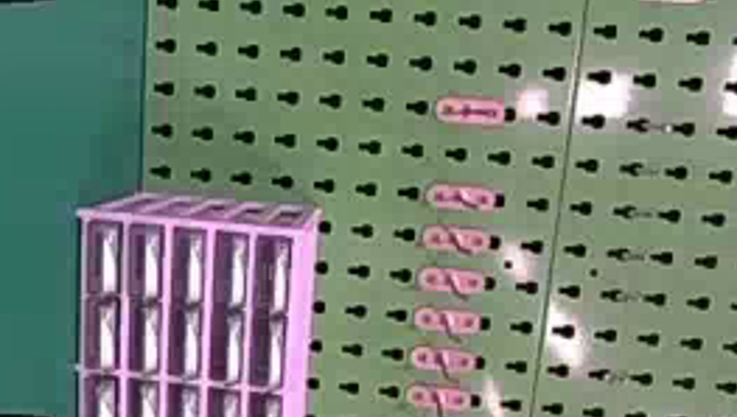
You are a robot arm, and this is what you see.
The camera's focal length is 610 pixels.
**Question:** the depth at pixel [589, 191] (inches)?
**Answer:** 27.9 inches

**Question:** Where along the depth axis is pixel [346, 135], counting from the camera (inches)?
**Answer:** 27.8 inches

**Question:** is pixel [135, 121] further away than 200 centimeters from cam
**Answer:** no

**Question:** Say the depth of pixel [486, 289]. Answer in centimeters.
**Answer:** 73.1 centimeters

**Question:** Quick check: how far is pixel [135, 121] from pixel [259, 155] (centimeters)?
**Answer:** 14.8 centimeters

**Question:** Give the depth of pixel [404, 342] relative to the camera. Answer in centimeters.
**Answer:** 74.2 centimeters

